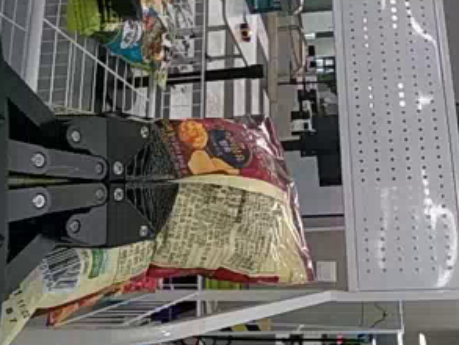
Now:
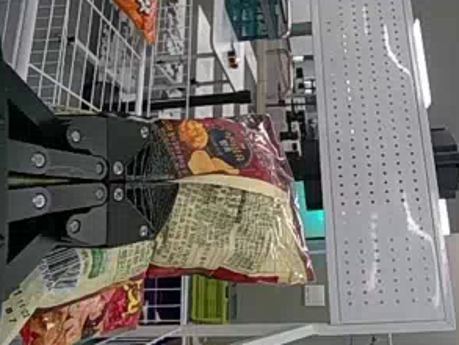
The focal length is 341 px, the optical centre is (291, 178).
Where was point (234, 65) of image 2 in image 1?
[246, 38]
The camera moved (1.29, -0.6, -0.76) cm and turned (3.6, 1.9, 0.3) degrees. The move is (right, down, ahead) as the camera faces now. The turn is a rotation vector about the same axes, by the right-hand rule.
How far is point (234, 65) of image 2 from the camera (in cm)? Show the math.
In image 1: (246, 38)
Lens distortion: small
Corrected for the turn = (246, 38) rotated by (-3.6, -1.9, -0.3) degrees = (235, 62)
Disparity in y = 62 - 65 = -3 px, too small to triangulate
Depth by eye ≈ 187.3 cm
